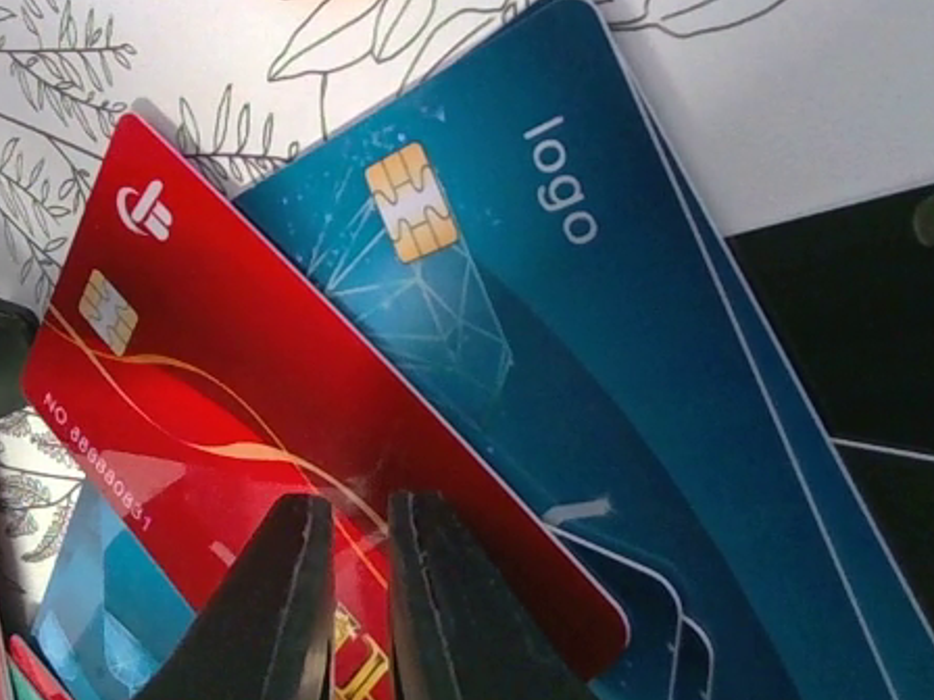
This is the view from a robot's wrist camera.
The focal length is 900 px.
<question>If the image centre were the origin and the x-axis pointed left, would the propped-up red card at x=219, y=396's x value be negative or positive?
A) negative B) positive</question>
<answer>B)</answer>
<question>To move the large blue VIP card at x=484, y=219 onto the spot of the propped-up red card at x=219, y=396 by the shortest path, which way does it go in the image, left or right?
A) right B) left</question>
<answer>B)</answer>
